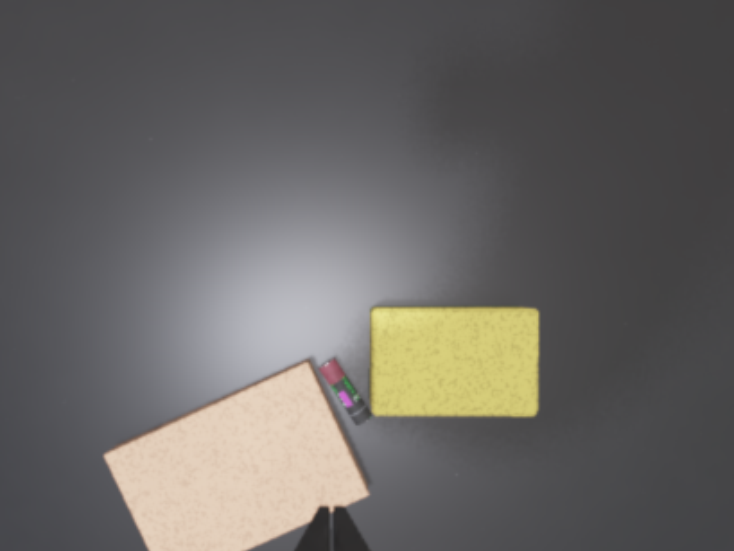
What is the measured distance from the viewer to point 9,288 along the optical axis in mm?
335

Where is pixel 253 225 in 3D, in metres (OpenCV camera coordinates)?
(-0.083, -0.037, 0.347)

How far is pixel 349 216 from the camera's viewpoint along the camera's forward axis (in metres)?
0.35

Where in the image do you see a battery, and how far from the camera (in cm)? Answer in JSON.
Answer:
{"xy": [345, 392], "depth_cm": 33.7}

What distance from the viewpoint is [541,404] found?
14.19 inches

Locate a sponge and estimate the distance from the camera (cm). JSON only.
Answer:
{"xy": [453, 361], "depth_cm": 32.3}

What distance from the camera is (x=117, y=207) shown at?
0.34 m

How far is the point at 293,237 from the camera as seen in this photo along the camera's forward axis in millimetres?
349

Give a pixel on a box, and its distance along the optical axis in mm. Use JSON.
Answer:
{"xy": [237, 471], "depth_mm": 326}

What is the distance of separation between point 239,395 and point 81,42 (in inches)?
11.00

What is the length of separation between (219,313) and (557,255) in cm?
25.1

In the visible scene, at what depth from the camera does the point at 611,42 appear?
14.32 inches

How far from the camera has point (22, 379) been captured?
13.21 inches

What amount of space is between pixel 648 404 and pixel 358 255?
0.24 metres

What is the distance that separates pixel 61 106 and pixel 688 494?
0.54 meters

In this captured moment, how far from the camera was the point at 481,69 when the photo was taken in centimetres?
35.8

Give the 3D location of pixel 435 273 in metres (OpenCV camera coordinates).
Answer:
(0.049, -0.001, 0.355)
